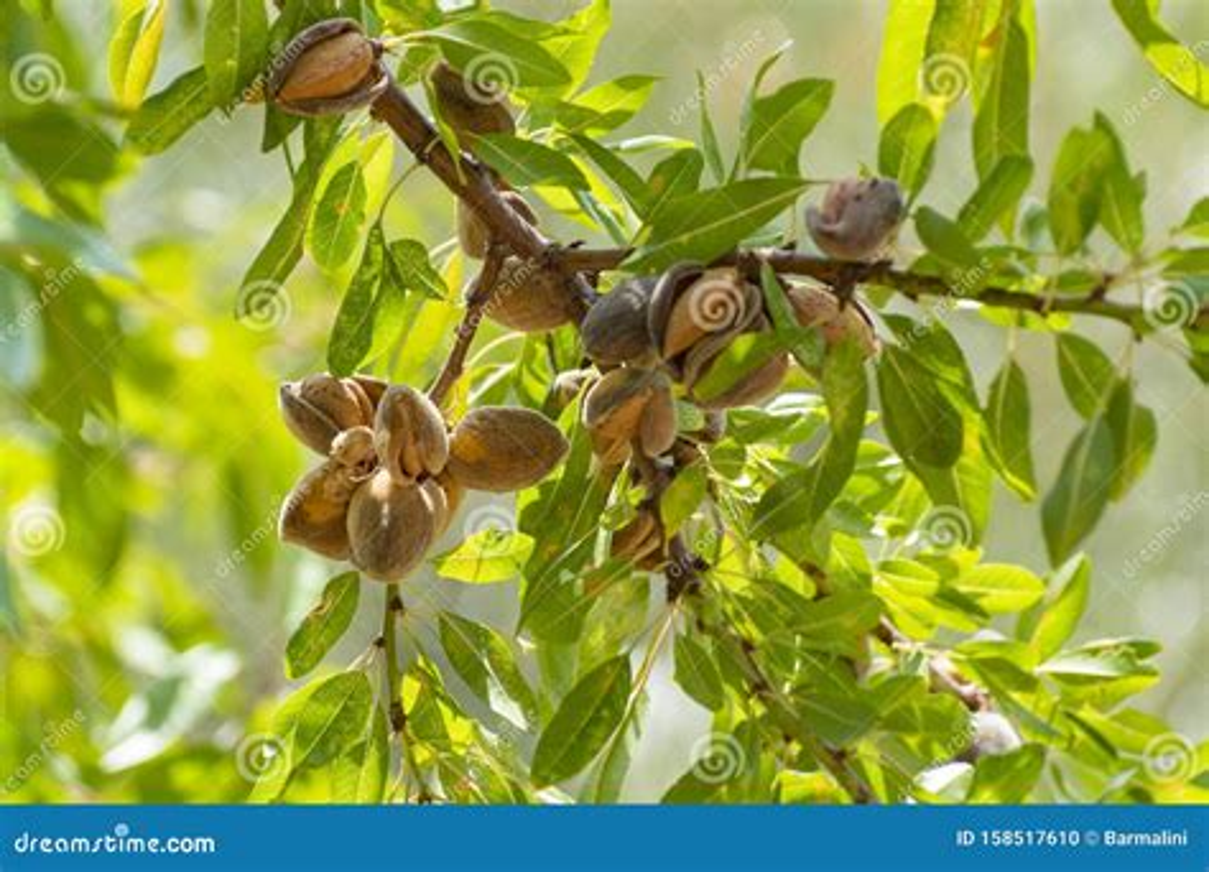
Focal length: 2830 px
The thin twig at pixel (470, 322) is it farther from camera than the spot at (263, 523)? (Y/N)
N
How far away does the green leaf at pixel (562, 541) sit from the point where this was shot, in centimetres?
88.1 cm
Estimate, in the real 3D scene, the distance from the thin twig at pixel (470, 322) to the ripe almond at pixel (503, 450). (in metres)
0.041 m
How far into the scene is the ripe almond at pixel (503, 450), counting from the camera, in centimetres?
86.4 cm
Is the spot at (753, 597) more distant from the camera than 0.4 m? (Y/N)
Y
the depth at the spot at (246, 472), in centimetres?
121.1 cm
